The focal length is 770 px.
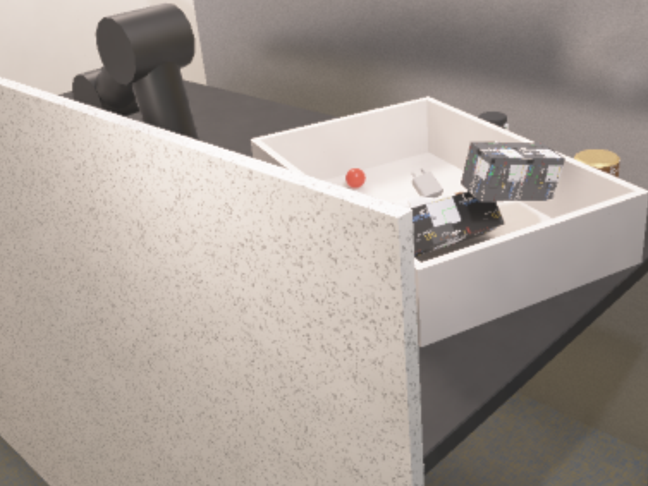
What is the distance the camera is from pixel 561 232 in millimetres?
1067

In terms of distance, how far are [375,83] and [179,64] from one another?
1.138 meters

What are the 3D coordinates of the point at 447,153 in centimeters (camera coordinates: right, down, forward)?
(25.7, -18.5, 157.4)

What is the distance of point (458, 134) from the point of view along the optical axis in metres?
1.519

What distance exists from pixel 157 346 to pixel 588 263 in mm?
656

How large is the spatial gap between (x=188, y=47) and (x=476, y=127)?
2.091 ft

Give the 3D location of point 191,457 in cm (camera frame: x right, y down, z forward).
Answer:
(-21.1, 34.5, 125.9)

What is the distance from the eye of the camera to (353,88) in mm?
2176

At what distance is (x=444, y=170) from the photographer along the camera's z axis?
154.7 cm

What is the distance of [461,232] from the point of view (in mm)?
1209

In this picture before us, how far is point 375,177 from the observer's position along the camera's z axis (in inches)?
60.93

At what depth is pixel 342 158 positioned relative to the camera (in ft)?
5.113

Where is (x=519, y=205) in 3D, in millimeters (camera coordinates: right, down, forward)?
(356, -69, 1379)

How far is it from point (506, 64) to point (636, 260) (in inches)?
29.90

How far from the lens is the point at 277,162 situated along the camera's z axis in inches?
53.57

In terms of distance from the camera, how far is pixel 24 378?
5.924ft
